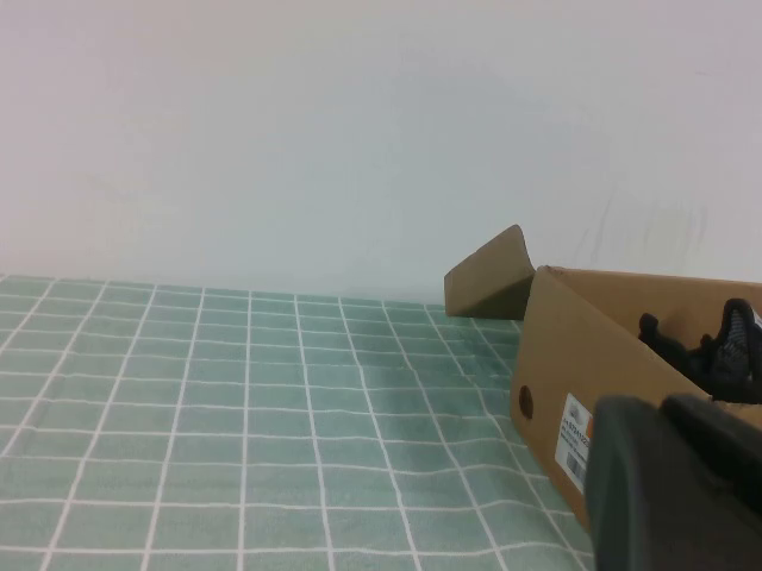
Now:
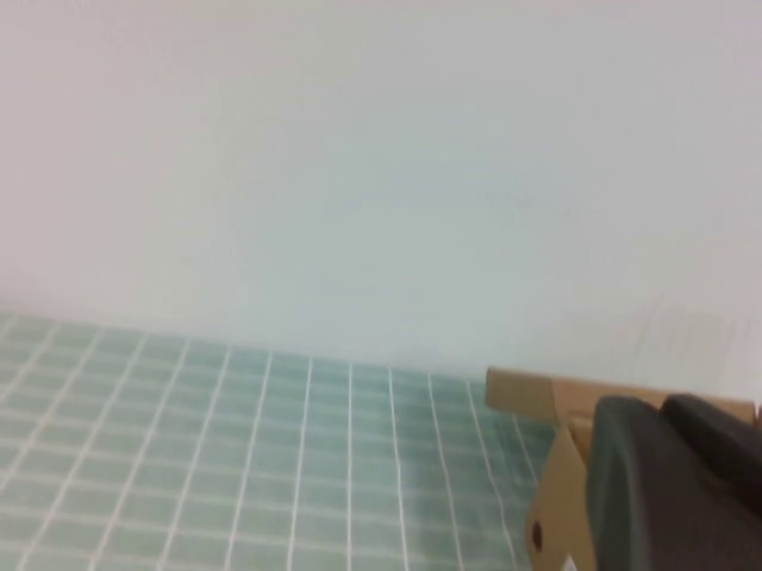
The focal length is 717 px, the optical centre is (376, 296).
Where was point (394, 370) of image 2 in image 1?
[344, 298]
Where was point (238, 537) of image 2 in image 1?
[180, 434]
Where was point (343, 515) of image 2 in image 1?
[303, 411]
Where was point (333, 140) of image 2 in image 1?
[253, 26]
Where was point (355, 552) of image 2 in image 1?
[322, 439]
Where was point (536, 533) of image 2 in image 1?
[524, 398]
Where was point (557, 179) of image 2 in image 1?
[497, 58]
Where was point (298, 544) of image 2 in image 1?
[253, 436]
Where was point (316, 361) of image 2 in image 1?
[255, 295]
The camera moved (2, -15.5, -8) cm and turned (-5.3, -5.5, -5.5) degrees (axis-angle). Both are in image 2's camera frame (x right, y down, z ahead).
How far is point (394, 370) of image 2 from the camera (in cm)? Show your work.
Same point in image 1: (344, 298)
Lens distortion: small
Corrected for the turn = (344, 298) rotated by (5.3, 5.5, 5.5) degrees = (416, 232)
Shift in y = 232 - 370 = -138 px
Pixels from centre = 232 - 296 = -64 px
Depth = (focal length * move down - pixels from centre * move ahead) / shift = (717 * (-15.5) - (-64) * (-8)) / (-138) = (-11113.5 - 512) / (-138) = -11625.5 / (-138) = 84.2 cm
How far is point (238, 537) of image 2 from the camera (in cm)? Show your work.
Same point in image 1: (180, 434)
Lens distortion: small
Corrected for the turn = (180, 434) rotated by (5.3, 5.5, 5.5) degrees = (245, 349)
Shift in y = 349 - 537 = -188 px
Pixels from centre = 349 - 296 = 53 px
Depth = (focal length * move down - pixels from centre * move ahead) / shift = (717 * (-15.5) - 53 * (-8)) / (-188) = (-11113.5 - (-424)) / (-188) = -10689.5 / (-188) = 56.9 cm
